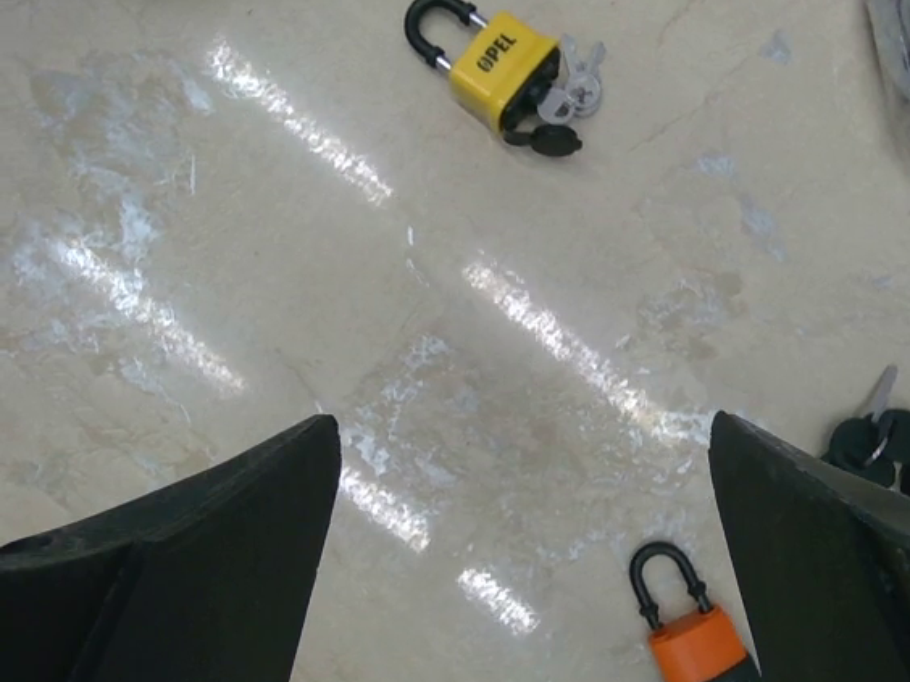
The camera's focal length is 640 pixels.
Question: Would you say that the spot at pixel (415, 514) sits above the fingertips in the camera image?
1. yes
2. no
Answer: 2

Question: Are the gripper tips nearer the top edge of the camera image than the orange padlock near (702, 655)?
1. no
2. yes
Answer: 2

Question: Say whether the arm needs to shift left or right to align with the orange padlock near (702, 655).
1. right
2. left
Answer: 1

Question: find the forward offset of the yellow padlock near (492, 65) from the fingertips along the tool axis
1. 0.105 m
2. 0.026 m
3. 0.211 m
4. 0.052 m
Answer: 3

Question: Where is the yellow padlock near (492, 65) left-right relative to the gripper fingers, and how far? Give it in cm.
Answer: 1.6 cm to the left

